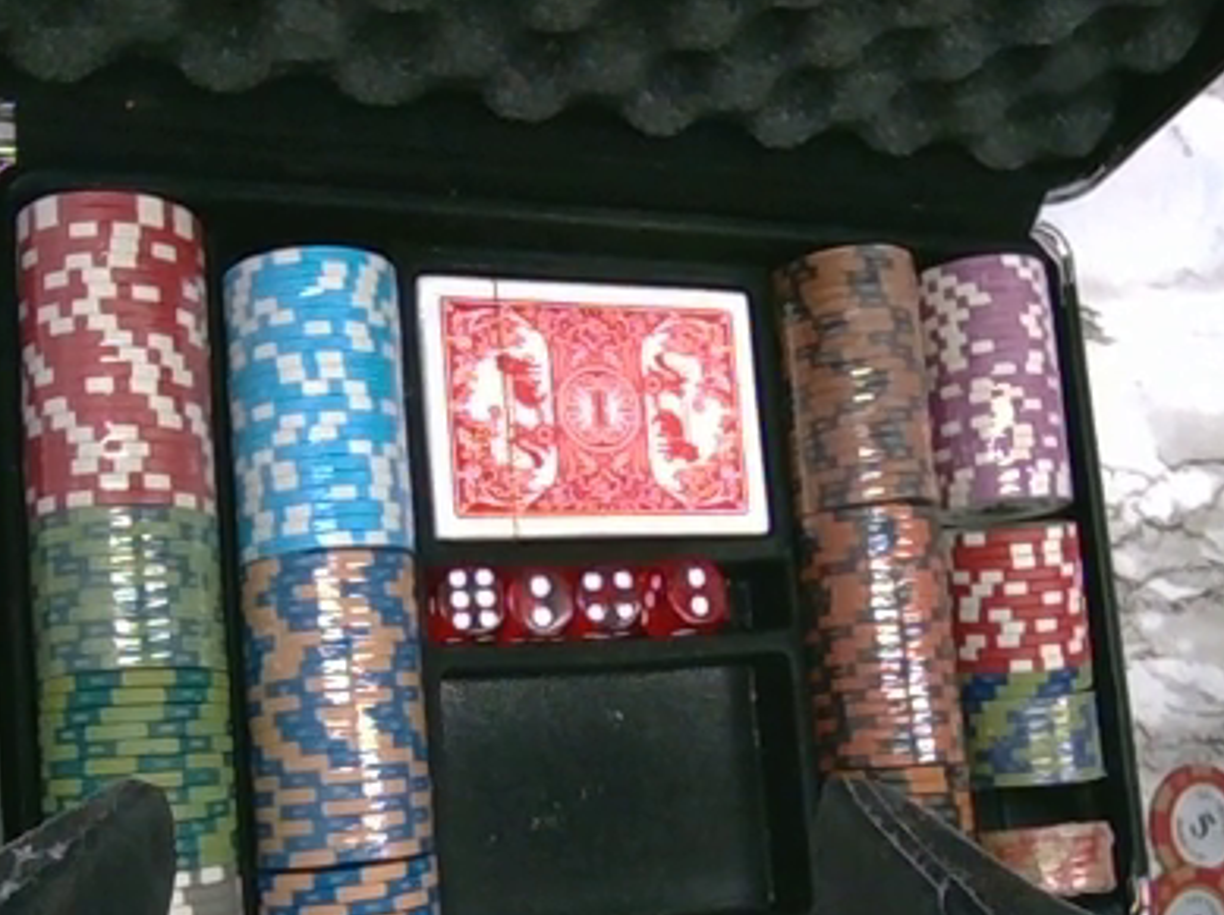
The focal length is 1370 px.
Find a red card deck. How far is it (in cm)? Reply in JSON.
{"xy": [599, 410], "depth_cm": 34.3}
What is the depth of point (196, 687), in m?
0.283
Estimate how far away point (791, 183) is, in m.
0.354
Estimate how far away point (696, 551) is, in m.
0.351
